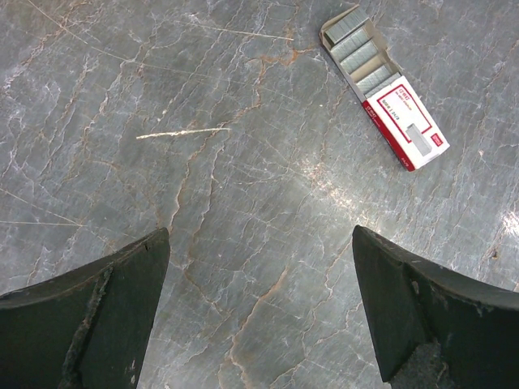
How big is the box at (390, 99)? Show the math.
Actual span ≈ 13.6 cm
Edge pixels: (337, 16), (430, 161)
Span in pixels = √((430 − 337)² + (161 − 16)²) = 172 px
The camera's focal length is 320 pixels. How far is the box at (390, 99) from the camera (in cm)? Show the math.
Distance = focal length × actual span ÷ span in pixels = 320 × 13.6 ÷ 172 = 25.3 cm
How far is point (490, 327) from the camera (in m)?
0.06
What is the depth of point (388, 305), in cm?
10.7
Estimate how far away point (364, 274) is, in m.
0.13
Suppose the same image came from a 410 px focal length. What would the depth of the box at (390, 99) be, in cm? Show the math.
Distance = focal length × actual span ÷ span in pixels = 410 × 13.6 ÷ 172 = 32.4 cm
